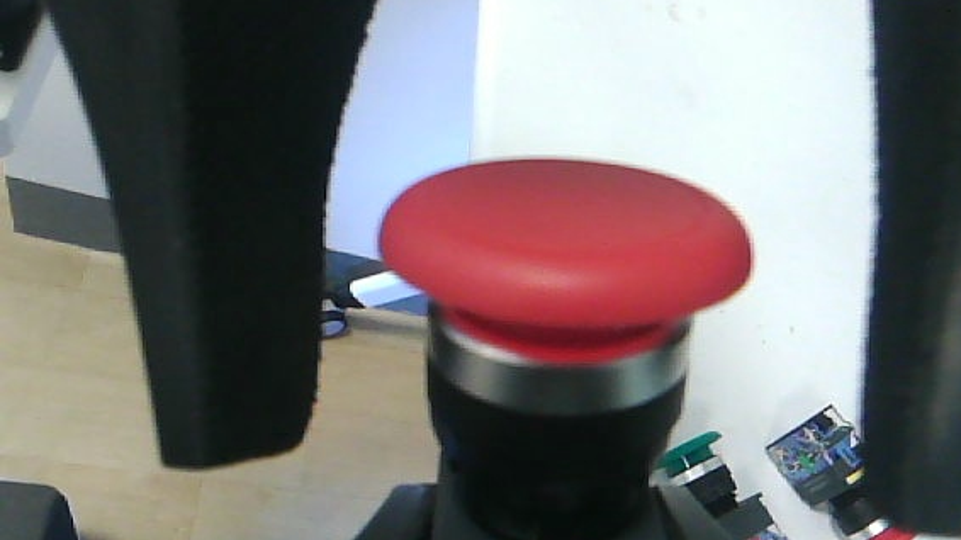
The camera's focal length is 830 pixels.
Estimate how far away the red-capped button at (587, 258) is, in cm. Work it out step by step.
Real span: about 3.7 cm
Opposite edges: (386, 258), (749, 258)
Apparent span = 749 - 386 = 363 px
Distance from the camera = focal length * real span / apparent span = 830 * 3.7 / 363 = 8.5 cm
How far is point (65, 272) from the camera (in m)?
1.09
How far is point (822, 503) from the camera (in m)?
0.45
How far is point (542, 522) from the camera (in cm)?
9.0
